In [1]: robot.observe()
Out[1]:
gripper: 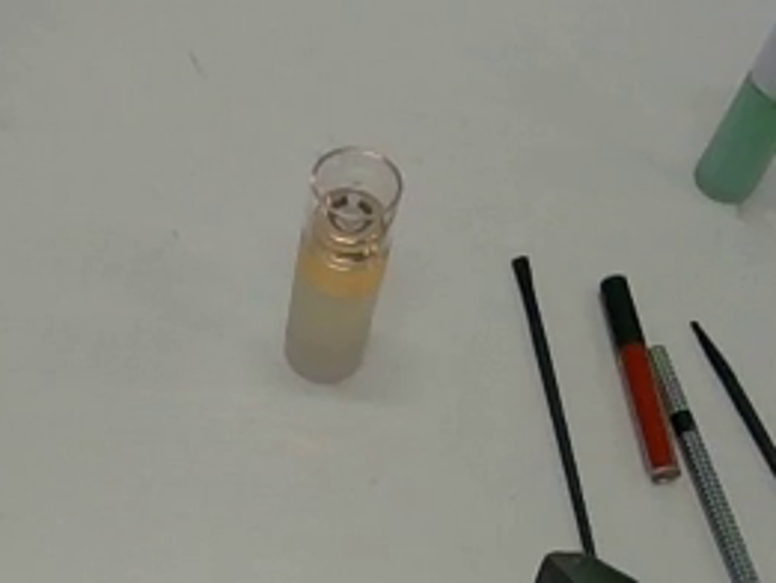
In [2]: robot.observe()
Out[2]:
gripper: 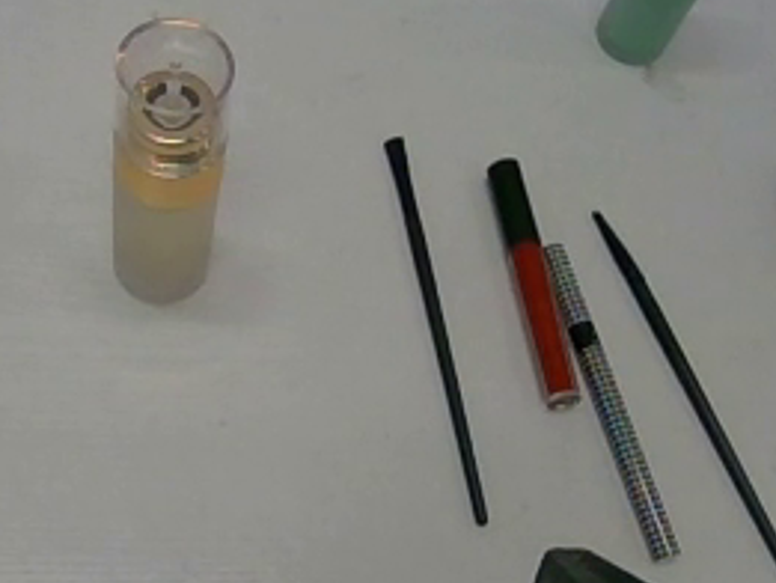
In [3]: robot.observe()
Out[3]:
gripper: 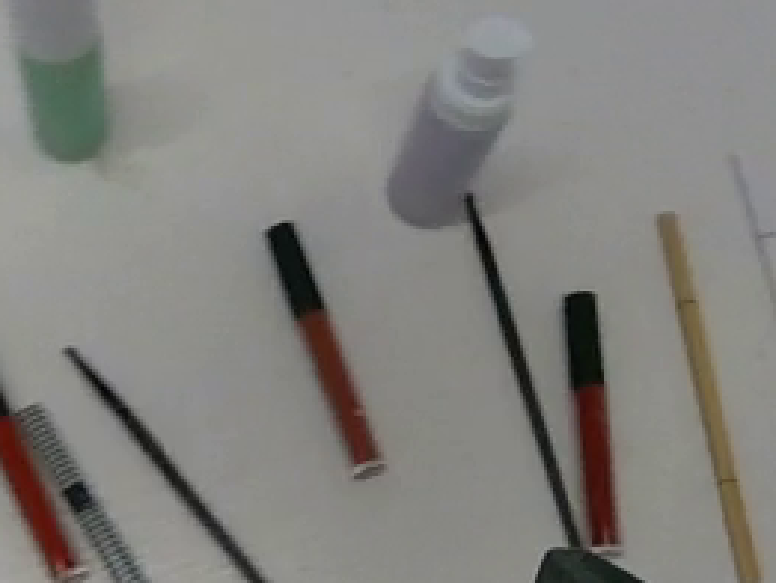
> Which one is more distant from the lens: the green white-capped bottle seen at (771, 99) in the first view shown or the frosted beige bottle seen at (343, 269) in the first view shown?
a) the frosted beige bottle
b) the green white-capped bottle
b
